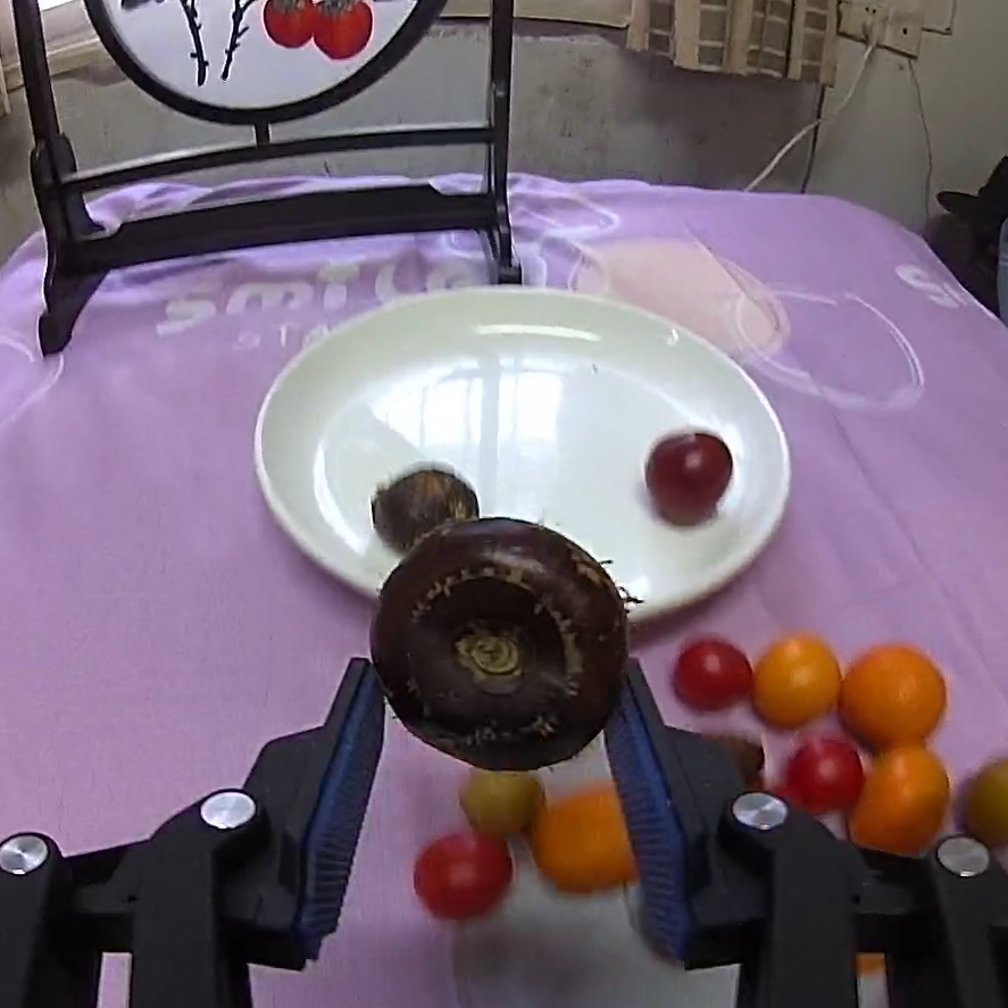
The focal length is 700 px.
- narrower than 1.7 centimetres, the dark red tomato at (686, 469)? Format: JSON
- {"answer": false}
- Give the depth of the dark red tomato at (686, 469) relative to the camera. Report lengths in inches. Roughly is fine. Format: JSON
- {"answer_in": 12}
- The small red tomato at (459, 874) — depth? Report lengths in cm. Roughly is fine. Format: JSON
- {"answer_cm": 19}
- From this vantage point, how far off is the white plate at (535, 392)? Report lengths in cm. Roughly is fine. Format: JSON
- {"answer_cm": 39}
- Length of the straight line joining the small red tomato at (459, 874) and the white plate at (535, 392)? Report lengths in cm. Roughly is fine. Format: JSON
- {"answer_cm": 27}
